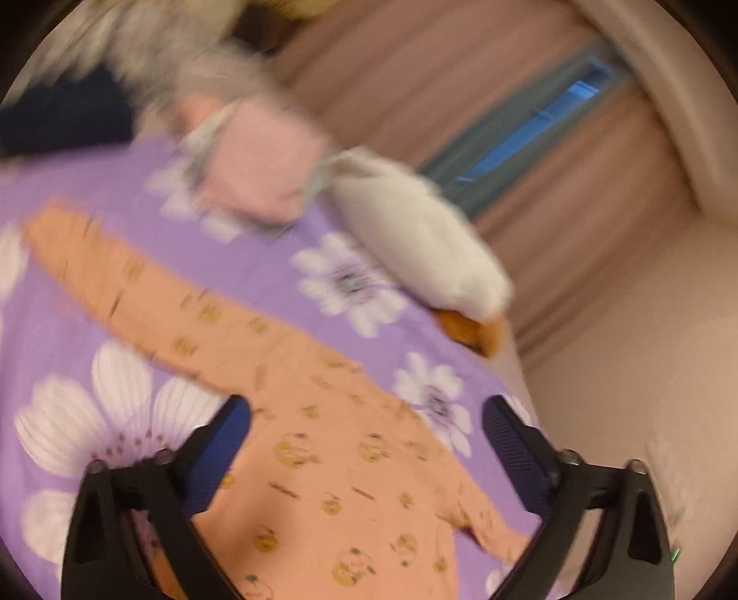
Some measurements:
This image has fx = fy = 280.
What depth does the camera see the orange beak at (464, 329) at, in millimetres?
661 mm
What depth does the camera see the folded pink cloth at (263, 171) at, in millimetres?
438 mm
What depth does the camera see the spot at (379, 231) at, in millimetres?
561 mm
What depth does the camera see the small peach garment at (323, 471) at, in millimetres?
268 mm
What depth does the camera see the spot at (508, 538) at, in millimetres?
389 mm
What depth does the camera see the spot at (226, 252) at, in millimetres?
379 mm
